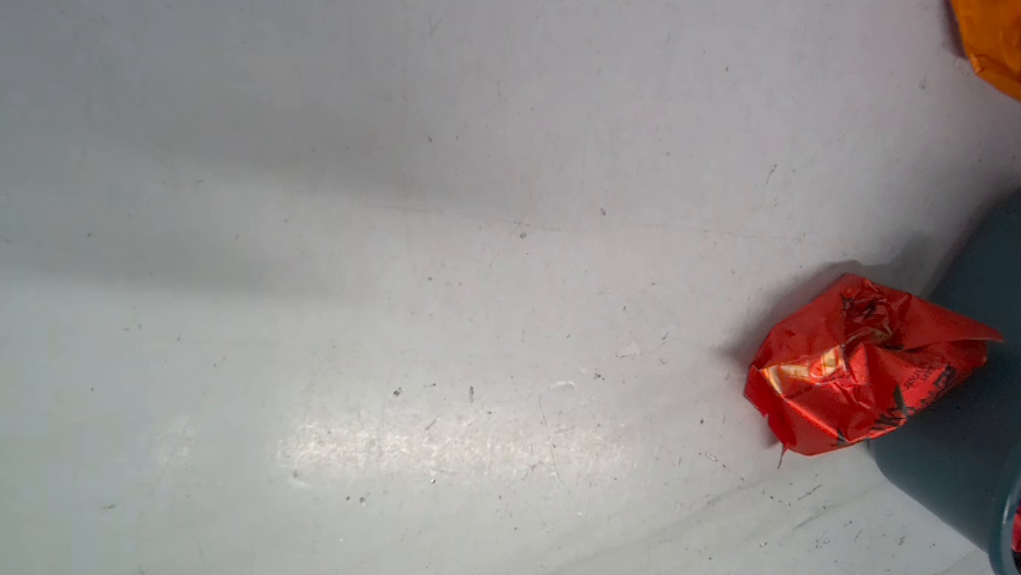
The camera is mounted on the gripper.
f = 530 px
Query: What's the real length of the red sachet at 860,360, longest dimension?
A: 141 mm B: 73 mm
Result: B
